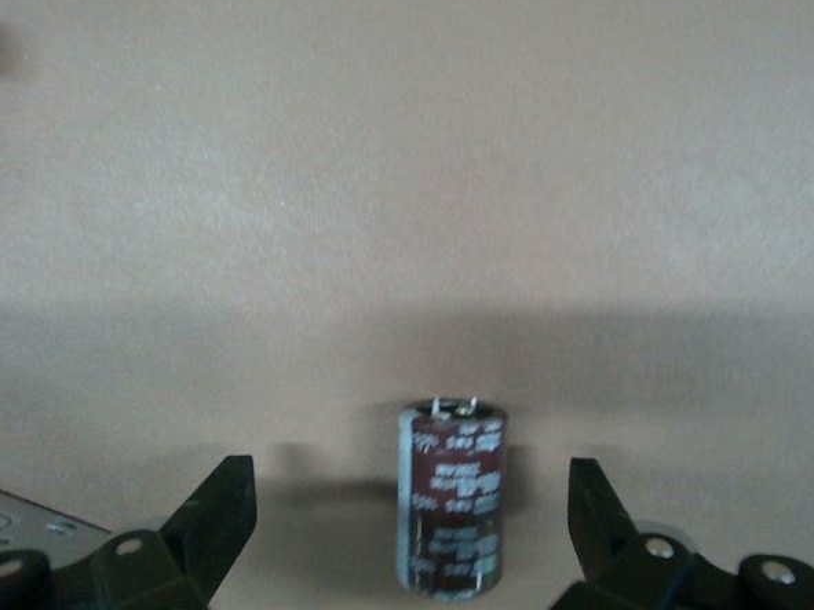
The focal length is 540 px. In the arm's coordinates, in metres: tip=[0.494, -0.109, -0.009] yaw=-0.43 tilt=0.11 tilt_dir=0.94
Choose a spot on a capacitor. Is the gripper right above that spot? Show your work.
Capacitor: pixel (451, 444)
Where the gripper would land: (411, 487)
Error right in the picture ≈ 0.011 m
Error up in the picture ≈ 0.021 m
Picture right, in the arm's axes = (cos(yaw), sin(yaw)) = (cos(-0.43), sin(-0.43)) = (0.909, -0.417)
Picture up, in the arm's axes = (-sin(yaw), cos(yaw)) = (0.417, 0.909)
Move = error right × picture right + error up × picture up = 0.011 × (0.909, -0.417) + 0.021 × (0.417, 0.909) = (0.019, 0.015) m
Target = tip + move = (0.494, -0.109) + (0.019, 0.015) = (0.513, -0.094) m
Length of the move = √(0.019² + 0.015²) = 0.024 m
Lined up (within 0.02 m)? 0.024 ≥ 0.02, so no
